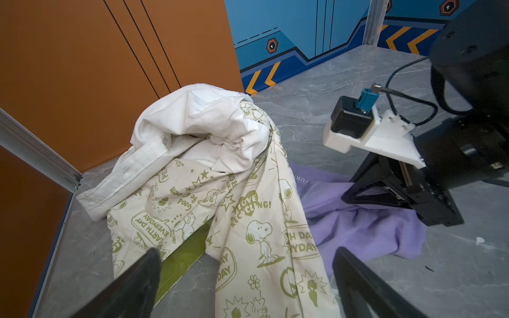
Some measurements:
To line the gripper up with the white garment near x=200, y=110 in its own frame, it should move 6.1 cm to the left and 3.2 cm up.
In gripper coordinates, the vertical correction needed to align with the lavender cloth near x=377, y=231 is 11.1 cm down.
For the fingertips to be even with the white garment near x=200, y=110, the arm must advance 17.5 cm.
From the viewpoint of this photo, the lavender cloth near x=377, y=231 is 24.8 cm away.
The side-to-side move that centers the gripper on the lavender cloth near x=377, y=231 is 18.1 cm to the right.
